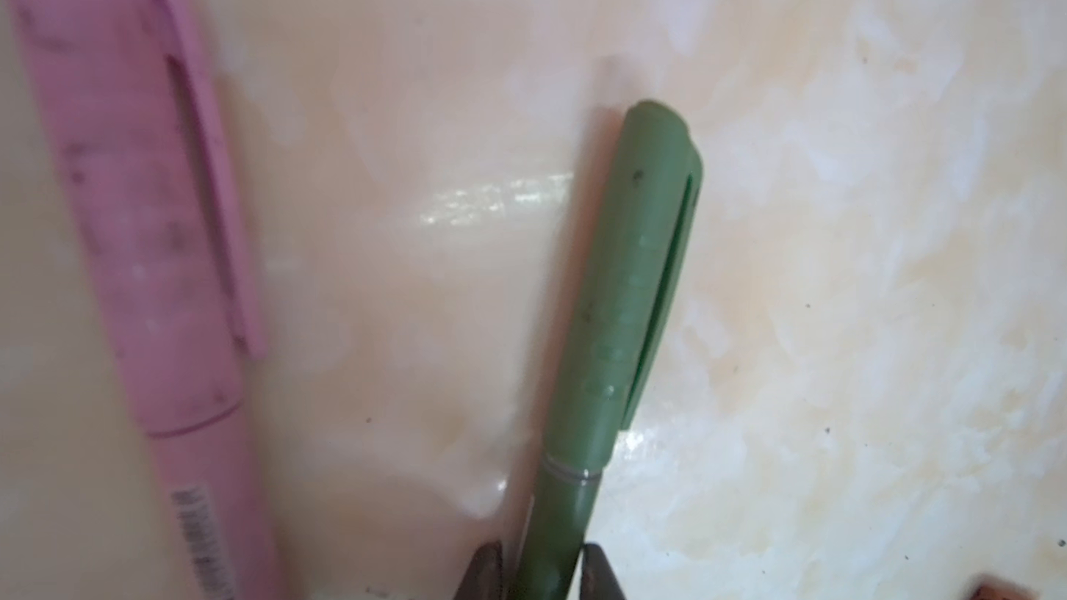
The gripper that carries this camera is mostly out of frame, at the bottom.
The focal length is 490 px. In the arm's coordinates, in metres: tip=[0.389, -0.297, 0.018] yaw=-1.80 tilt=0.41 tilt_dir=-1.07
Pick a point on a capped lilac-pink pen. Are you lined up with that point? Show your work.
Capped lilac-pink pen: at (151, 233)
Spot straight below the gripper: (535, 568)
Offset right in the picture ≈ -0.051 m
Offset up in the picture ≈ 0.062 m
Picture right, in the arm's axes = (cos(yaw), sin(yaw)) = (cos(-1.80), sin(-1.80)) = (-0.227, -0.974)
Picture up, in the arm's axes = (-sin(yaw), cos(yaw)) = (0.974, -0.227)
Move = offset right × picture right + offset up × picture up = -0.051 × (-0.227, -0.974) + 0.062 × (0.974, -0.227) = (0.072, 0.036) m
Goal = tip + move = (0.389, -0.297) + (0.072, 0.036) = (0.461, -0.261) m
Distance to move = √(0.072² + 0.036²) = 0.080 m
Lined up (within 0.02 m)? 0.080 ≥ 0.02, so no
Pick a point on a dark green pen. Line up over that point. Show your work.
Dark green pen: at (616, 310)
Spot straight below the gripper: (535, 568)
Offset right in the picture ≈ 0.011 m
Offset up in the picture ≈ 0.048 m
Picture right, in the arm's axes = (cos(yaw), sin(yaw)) = (cos(-1.80), sin(-1.80)) = (-0.227, -0.974)
Picture up, in the arm's axes = (-sin(yaw), cos(yaw)) = (0.974, -0.227)
Move = offset right × picture right + offset up × picture up = 0.011 × (-0.227, -0.974) + 0.048 × (0.974, -0.227) = (0.044, -0.022) m
Goal = tip + move = (0.389, -0.297) + (0.044, -0.022) = (0.433, -0.319) m
Distance to move = √(0.044² + (-0.022)²) = 0.049 m
Lined up before moving (within 0.02 m)? 0.049 ≥ 0.02, so no
